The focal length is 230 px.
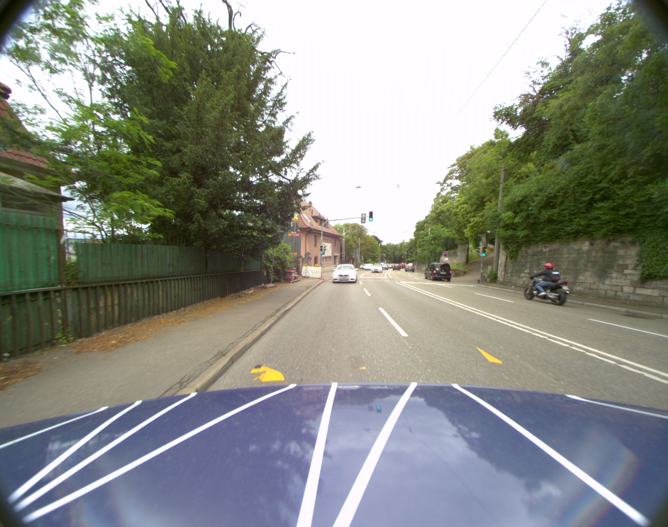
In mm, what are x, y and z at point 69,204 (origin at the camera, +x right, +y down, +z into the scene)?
(-7866, -1809, 6934)

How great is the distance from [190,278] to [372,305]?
598 centimetres

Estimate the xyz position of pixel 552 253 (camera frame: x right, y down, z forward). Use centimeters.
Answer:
(1250, -75, 1352)

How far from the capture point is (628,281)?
9.65 meters

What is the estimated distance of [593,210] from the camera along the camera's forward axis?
34.6 ft

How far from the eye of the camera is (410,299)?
32.0 feet

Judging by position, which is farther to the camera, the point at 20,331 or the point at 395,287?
the point at 395,287

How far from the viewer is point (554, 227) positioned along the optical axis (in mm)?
13003

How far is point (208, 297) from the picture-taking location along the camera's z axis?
7.92 m

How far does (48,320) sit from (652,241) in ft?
56.3

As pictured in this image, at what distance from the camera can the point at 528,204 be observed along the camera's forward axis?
14.1 meters

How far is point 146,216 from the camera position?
5306mm

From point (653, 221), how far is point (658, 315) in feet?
12.6

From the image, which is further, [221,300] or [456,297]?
[456,297]

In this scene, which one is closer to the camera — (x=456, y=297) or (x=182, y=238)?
(x=182, y=238)

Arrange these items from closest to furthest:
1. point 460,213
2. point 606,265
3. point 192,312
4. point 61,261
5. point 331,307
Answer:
point 61,261, point 192,312, point 331,307, point 606,265, point 460,213

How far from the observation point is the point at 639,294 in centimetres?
920

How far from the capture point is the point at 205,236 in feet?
25.6

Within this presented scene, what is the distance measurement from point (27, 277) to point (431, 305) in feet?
31.2

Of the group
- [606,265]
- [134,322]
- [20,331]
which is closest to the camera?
[20,331]

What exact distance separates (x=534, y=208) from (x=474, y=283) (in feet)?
23.7

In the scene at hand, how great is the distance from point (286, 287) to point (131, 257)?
355 inches

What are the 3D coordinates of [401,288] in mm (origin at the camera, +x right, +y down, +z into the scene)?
(3933, 1328, 13978)
